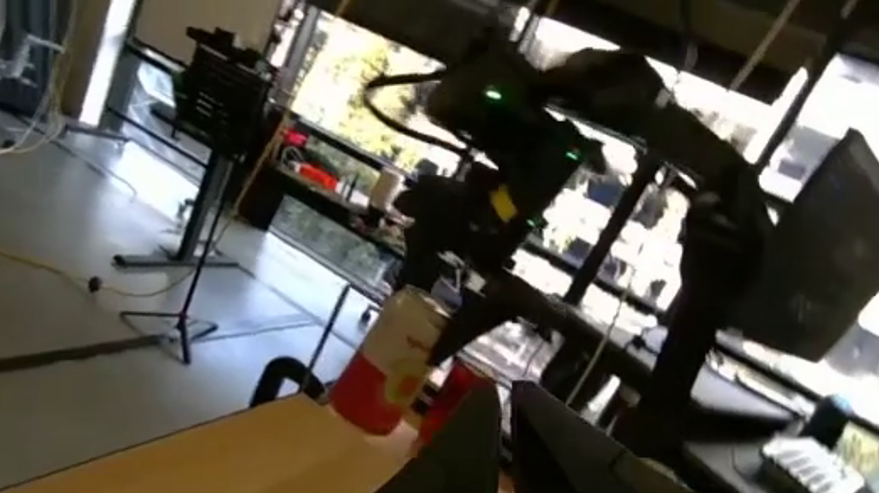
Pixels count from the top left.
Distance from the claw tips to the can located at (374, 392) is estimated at 34.4 cm.
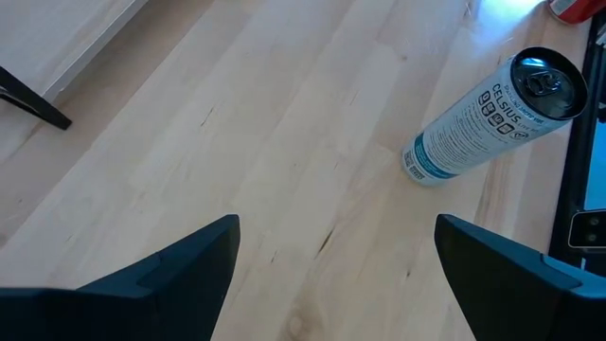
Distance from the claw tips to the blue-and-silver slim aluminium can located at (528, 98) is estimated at 16.6 cm.
